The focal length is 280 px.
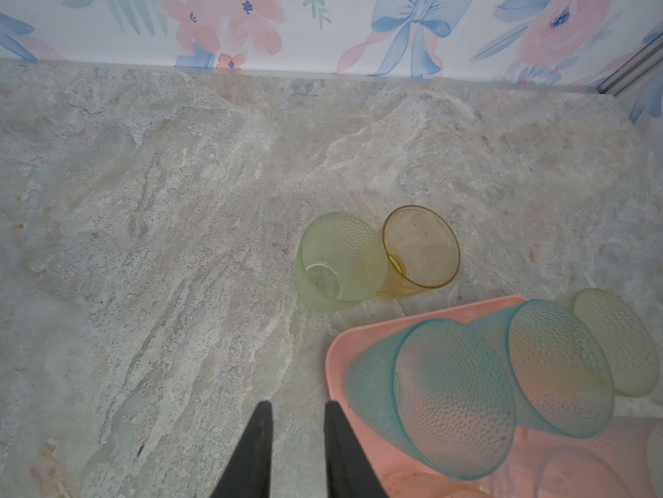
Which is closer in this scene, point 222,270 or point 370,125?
point 222,270

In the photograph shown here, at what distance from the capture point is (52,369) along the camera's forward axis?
200mm

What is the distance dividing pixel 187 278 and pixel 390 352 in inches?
7.82

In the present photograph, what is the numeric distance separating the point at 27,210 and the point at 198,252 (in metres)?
0.16

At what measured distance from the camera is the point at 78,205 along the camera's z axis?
9.92 inches

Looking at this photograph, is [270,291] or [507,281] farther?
[507,281]

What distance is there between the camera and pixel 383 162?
0.39 meters

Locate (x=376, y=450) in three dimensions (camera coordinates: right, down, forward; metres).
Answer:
(0.038, 0.167, 0.250)

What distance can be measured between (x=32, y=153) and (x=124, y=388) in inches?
9.70

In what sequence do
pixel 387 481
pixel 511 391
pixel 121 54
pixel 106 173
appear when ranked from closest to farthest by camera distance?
pixel 511 391
pixel 387 481
pixel 106 173
pixel 121 54

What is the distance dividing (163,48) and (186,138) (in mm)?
136

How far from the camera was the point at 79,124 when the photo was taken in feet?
0.93

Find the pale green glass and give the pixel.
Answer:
(339, 258)

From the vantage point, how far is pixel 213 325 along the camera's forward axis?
0.820 feet

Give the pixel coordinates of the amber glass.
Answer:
[422, 246]

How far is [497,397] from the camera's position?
6.94 inches

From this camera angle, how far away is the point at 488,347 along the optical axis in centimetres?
18.7

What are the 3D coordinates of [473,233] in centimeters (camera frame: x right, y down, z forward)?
(18.1, -1.8, 38.7)

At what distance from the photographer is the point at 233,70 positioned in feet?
1.26
